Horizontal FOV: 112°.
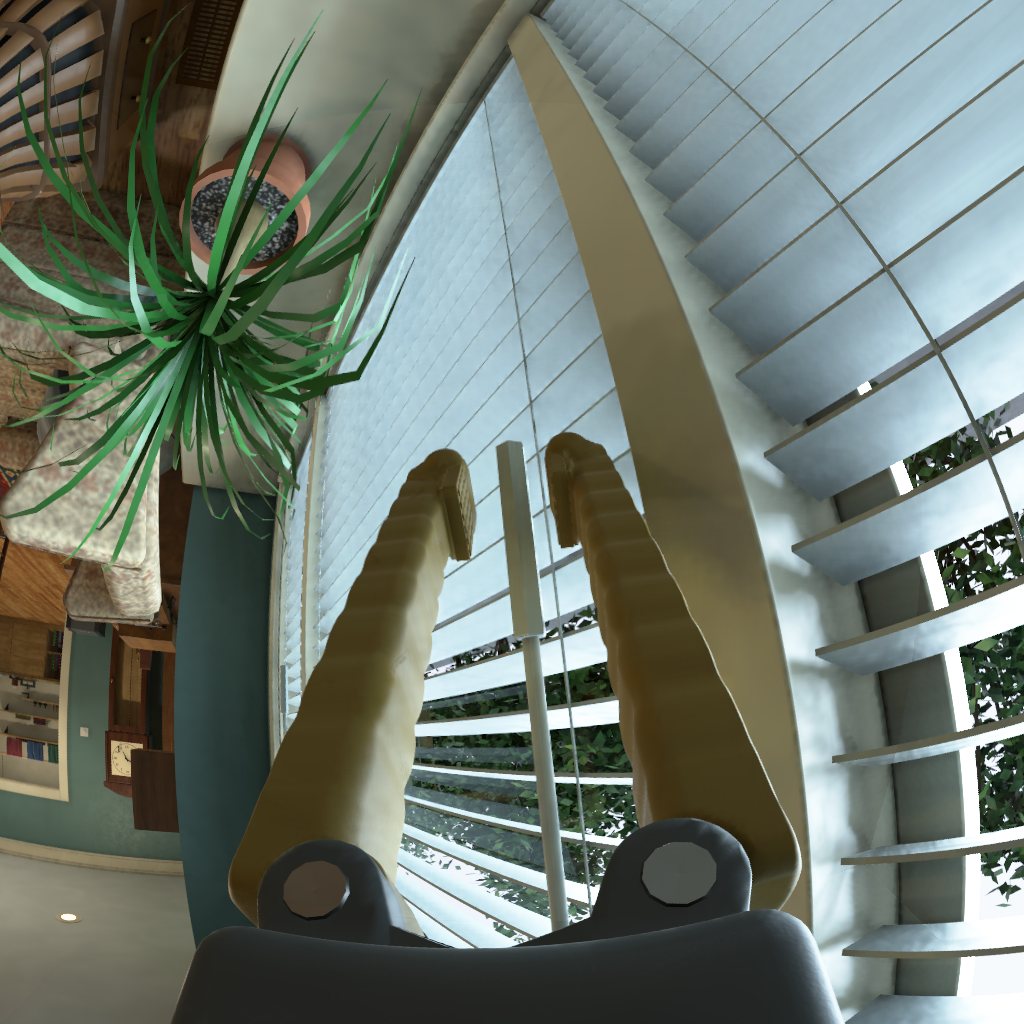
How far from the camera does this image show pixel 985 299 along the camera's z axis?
0.132 m

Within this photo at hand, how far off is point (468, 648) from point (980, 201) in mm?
467

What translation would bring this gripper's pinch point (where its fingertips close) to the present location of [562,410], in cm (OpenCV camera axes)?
(3.5, -5.7, 11.0)

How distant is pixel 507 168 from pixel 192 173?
0.325m

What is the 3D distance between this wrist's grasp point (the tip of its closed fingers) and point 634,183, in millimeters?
201

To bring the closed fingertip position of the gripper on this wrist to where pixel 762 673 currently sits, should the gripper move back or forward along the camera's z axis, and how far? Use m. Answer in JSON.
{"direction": "back", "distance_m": 0.075}

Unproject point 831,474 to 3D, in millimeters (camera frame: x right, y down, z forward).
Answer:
(131, -15, 185)

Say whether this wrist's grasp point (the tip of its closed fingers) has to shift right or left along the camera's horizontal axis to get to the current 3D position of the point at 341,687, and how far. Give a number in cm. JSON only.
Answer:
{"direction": "left", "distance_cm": 3.3}

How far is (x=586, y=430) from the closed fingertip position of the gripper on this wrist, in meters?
0.089

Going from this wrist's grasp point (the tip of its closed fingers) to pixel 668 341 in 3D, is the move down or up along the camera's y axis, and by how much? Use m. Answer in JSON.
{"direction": "up", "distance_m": 0.066}

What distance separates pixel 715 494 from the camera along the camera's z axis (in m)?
0.188

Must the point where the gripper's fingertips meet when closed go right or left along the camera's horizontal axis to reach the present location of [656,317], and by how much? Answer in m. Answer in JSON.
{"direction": "right", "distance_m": 0.068}

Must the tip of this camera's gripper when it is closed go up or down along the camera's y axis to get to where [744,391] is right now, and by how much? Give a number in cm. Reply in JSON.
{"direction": "up", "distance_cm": 4.3}

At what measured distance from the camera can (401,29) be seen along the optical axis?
1.710 ft

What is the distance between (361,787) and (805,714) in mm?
146

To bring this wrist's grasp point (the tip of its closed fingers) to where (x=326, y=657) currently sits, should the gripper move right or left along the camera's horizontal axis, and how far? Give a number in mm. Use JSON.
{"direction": "left", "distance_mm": 40}

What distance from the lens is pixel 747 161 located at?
0.680 ft

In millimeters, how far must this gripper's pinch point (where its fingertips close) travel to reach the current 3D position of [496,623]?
181

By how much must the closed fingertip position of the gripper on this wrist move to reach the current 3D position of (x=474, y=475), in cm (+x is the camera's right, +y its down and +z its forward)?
(-3.0, -1.9, 19.0)

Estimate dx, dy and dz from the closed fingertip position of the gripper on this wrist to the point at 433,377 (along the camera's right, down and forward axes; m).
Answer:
(-0.083, -0.133, 0.307)
